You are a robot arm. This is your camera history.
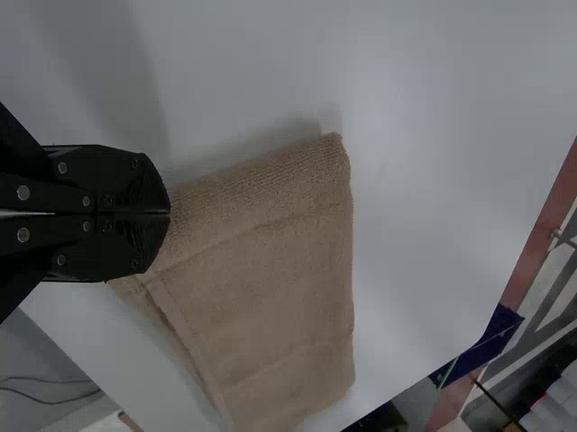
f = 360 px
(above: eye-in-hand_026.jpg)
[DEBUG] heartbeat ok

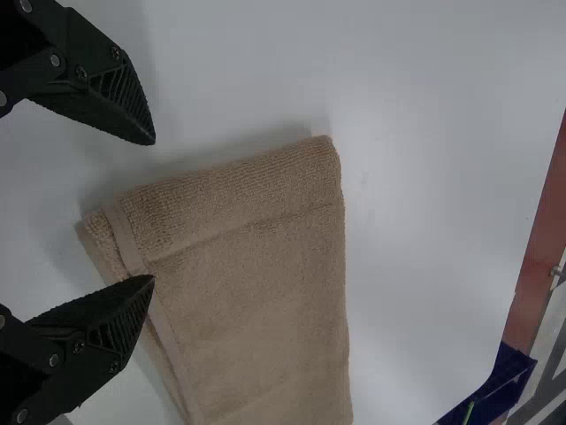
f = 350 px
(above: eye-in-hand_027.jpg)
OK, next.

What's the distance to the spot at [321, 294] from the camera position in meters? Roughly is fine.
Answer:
0.31 m.
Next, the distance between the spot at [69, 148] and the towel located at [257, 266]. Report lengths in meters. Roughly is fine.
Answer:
0.14 m.
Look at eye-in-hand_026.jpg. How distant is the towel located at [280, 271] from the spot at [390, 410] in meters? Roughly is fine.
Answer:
3.21 m.
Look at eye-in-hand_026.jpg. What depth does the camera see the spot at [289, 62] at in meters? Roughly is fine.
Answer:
0.22 m.
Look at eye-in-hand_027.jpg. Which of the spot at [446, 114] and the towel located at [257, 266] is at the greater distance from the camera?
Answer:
The spot at [446, 114].
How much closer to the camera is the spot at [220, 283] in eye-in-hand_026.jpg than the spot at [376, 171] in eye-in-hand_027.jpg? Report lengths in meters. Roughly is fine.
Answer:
0.05 m.
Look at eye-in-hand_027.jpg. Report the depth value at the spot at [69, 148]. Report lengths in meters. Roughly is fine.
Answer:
0.19 m.
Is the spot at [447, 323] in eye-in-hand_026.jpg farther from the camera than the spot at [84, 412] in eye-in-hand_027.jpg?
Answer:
Yes.
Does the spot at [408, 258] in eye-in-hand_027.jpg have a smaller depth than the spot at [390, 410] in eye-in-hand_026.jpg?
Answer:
Yes.
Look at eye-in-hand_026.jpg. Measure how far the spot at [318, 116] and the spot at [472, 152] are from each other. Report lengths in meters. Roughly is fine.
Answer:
0.20 m.
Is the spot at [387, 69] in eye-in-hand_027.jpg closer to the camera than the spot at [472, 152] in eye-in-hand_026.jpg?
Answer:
Yes.
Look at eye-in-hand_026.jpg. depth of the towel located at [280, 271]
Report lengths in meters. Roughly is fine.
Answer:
0.29 m.
